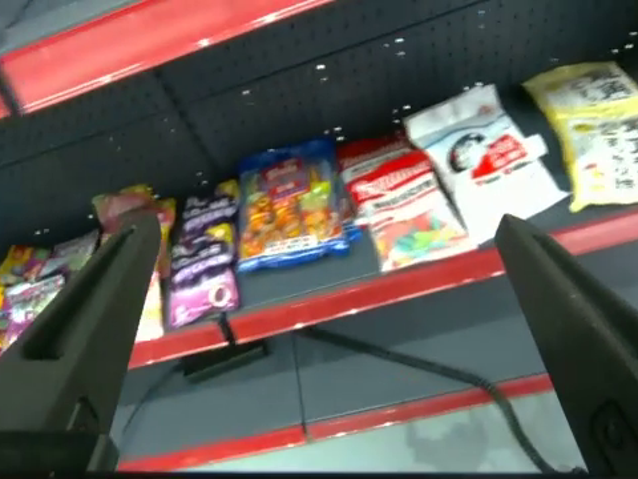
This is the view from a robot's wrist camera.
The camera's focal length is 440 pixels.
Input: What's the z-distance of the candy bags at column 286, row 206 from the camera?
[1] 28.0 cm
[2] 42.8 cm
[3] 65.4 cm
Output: [3] 65.4 cm
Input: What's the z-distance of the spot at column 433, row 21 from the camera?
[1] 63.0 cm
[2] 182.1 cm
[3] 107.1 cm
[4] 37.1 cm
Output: [1] 63.0 cm
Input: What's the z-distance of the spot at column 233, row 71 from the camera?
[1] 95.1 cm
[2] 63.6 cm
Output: [2] 63.6 cm
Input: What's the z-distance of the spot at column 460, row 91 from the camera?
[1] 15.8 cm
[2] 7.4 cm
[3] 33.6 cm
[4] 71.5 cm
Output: [4] 71.5 cm
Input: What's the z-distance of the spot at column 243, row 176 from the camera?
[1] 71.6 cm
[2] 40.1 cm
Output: [1] 71.6 cm
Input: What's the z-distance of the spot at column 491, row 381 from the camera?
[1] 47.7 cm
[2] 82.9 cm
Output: [2] 82.9 cm
